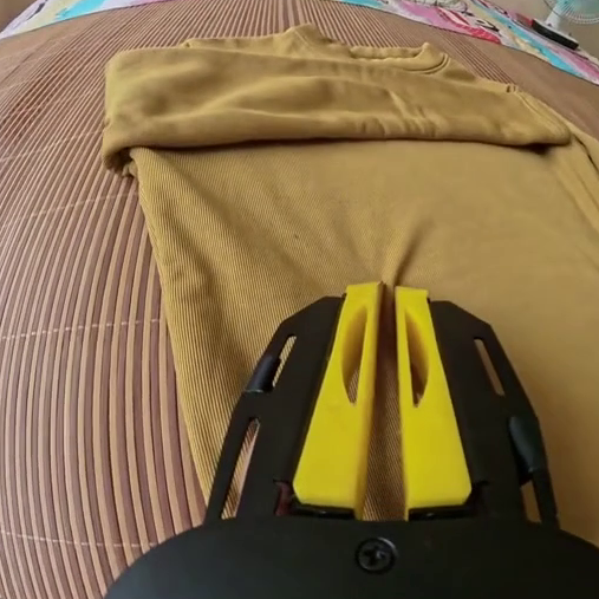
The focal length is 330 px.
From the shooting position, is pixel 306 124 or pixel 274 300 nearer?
pixel 274 300

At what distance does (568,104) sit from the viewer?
0.49 metres

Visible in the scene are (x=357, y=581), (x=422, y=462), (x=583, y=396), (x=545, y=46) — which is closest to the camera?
(x=357, y=581)

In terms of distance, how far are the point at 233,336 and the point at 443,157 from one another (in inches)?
10.08

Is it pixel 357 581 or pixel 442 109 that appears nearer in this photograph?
pixel 357 581

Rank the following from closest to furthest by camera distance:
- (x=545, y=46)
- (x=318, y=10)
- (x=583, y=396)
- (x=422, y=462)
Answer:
(x=422, y=462), (x=583, y=396), (x=318, y=10), (x=545, y=46)

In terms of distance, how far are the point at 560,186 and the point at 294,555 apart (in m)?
0.43

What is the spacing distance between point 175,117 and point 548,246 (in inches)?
12.97

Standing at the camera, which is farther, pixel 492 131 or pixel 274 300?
pixel 492 131

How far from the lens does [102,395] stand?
0.17m

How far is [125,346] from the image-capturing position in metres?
0.18

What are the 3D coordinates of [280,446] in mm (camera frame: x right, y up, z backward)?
(-6, -33, -73)

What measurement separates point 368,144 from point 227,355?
22.4cm

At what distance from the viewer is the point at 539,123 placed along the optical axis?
329 mm

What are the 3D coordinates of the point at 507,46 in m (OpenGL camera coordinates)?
(0.547, 0.753, -0.665)

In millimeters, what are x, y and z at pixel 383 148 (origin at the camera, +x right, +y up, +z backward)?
(71, 140, -281)

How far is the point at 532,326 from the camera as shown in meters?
0.19

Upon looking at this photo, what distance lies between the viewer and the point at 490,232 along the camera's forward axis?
0.23 meters

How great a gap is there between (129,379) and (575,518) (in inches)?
10.91

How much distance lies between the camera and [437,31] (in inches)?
24.22

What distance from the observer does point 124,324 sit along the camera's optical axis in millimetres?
192

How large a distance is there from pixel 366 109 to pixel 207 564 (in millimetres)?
361

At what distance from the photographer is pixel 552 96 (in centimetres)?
49.5
